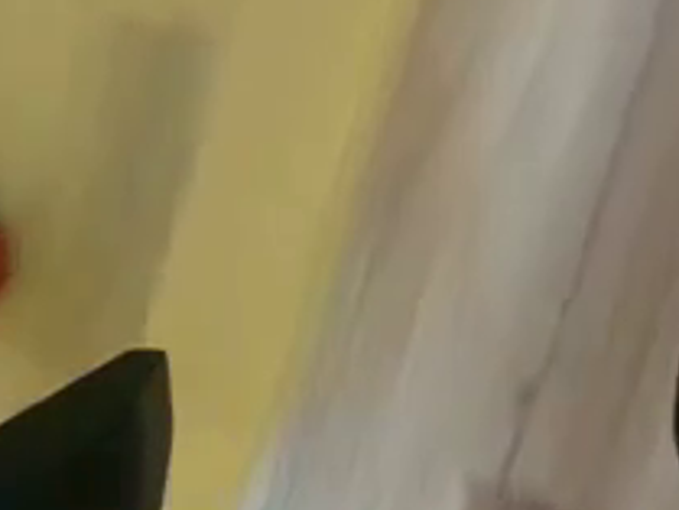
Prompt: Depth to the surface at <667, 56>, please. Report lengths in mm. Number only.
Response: 243

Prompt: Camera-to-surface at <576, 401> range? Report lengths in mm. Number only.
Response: 255

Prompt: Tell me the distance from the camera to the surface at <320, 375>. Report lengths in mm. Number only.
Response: 268

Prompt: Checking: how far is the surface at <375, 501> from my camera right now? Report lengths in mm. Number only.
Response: 268

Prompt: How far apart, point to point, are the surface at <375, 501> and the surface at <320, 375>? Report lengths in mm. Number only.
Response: 35

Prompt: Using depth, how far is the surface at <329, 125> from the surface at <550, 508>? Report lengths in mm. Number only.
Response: 108

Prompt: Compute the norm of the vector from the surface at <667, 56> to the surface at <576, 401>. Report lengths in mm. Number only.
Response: 84

